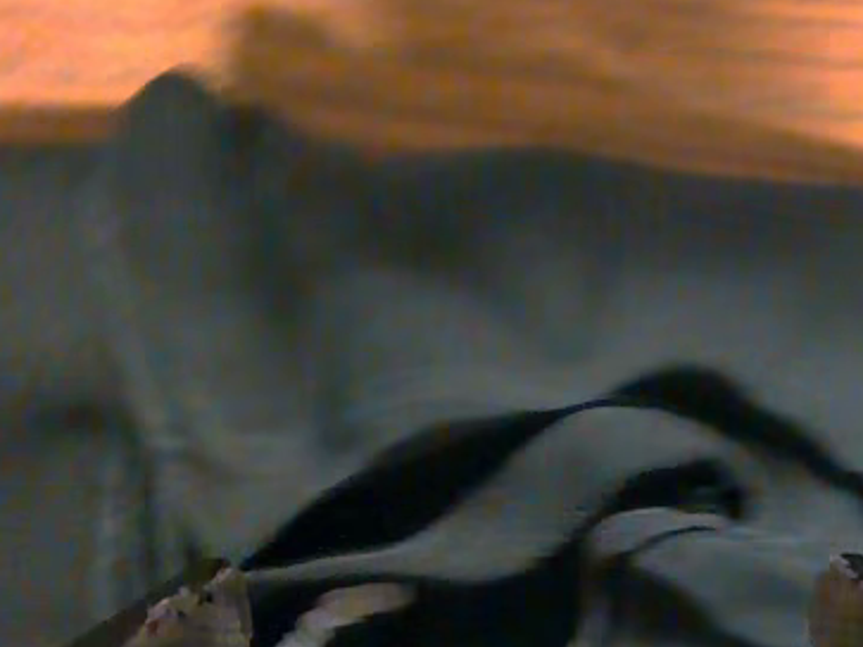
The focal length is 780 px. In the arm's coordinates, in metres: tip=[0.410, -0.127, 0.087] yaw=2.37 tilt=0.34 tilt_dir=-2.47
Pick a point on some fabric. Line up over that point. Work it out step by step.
Fabric: pixel (196, 308)
Going straight down, the gripper lands at: (510, 417)
Offset right in the picture: about -0.075 m
Offset up in the picture: about 0.026 m
Picture right, in the arm's axes = (cos(yaw), sin(yaw)) = (cos(2.37), sin(2.37)) = (-0.717, 0.697)
Picture up, in the arm's axes = (-sin(yaw), cos(yaw)) = (-0.697, -0.717)
Move = offset right * picture right + offset up * picture up = -0.075 * (-0.717, 0.697) + 0.026 * (-0.697, -0.717) = (0.036, -0.071) m
Goal = tip + move = (0.410, -0.127) + (0.036, -0.071) = (0.446, -0.198) m
Length of the move = sqrt(0.036^2 + (-0.071)^2) = 0.080 m
Lined up before the move (within 0.02 m)? 0.080 >= 0.02, so no
